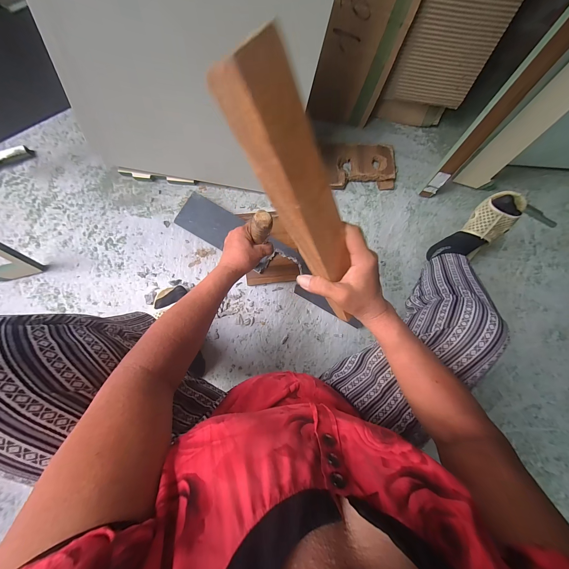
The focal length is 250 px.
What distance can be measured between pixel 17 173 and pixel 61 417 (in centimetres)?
69.0

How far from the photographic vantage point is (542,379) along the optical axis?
72.9cm

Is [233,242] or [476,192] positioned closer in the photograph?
[233,242]

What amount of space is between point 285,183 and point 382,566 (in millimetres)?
277

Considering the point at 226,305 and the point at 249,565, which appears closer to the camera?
the point at 249,565

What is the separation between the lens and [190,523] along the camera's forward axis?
146mm

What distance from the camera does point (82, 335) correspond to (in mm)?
272

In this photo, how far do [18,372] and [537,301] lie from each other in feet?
3.678

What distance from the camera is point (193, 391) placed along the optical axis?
0.367 m

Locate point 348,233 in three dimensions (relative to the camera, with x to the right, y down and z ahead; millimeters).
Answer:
(75, -60, 294)

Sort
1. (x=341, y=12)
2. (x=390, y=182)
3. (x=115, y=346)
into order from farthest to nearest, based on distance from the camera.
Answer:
(x=390, y=182)
(x=341, y=12)
(x=115, y=346)

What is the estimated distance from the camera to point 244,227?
0.435 metres

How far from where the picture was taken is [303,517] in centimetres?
15.0

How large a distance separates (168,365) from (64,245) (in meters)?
0.557

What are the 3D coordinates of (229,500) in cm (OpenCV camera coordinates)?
(-3.5, 13.6, 15.8)

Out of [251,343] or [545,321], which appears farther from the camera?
[545,321]

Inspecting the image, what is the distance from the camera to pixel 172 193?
648mm

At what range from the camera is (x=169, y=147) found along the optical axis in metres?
0.578

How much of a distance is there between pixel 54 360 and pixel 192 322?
13.2 cm

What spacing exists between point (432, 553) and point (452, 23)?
35.01 inches

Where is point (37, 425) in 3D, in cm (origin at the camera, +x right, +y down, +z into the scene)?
(-22.3, 12.7, 22.5)

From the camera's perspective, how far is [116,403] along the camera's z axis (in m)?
0.210

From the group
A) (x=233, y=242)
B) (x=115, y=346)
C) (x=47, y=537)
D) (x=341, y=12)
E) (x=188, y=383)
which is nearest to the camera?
(x=47, y=537)
